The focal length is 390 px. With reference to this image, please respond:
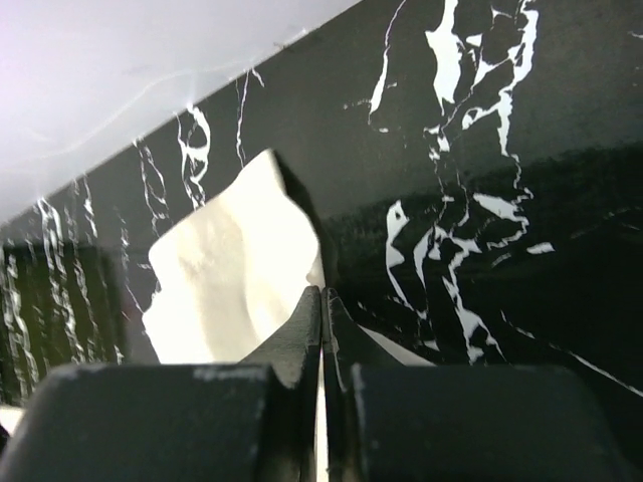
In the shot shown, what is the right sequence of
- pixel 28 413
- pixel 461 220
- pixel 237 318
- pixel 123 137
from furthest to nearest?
pixel 123 137, pixel 237 318, pixel 461 220, pixel 28 413

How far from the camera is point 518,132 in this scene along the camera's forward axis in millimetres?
107

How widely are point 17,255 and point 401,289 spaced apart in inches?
16.41

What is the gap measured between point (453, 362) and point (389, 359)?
52 mm

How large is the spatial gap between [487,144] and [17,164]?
0.262 meters

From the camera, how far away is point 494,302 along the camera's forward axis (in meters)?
0.116

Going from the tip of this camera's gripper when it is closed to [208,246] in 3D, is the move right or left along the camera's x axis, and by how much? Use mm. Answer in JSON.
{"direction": "left", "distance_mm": 54}

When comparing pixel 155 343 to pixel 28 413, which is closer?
pixel 28 413

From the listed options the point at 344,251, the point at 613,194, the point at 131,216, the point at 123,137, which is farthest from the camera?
the point at 131,216

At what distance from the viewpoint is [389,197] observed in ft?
0.434

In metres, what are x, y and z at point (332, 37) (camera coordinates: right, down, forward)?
(0.002, -0.074, 0.139)

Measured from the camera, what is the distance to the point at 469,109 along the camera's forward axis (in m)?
0.114

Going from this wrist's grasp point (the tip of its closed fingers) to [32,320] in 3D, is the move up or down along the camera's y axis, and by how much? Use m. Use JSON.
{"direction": "down", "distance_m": 0.055}

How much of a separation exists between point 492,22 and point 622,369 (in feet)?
0.321

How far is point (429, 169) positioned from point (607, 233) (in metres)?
0.050

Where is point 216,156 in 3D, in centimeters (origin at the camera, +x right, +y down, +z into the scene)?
(-5.1, -4.2, 18.4)

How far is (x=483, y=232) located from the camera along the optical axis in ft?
0.378

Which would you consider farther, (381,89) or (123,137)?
(123,137)

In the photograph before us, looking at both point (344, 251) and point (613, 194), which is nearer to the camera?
point (613, 194)

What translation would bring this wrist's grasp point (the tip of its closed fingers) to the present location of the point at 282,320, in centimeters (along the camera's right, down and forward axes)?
(-1.6, 1.2, 1.5)

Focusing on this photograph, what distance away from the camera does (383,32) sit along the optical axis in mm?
127

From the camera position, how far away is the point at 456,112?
4.56 inches

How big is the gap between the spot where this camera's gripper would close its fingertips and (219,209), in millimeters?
70

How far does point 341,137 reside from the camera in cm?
14.1

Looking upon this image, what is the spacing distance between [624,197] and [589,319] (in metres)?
0.032

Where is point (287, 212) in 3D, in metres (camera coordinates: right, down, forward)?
(-0.015, -0.013, 0.157)

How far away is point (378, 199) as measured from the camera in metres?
0.135
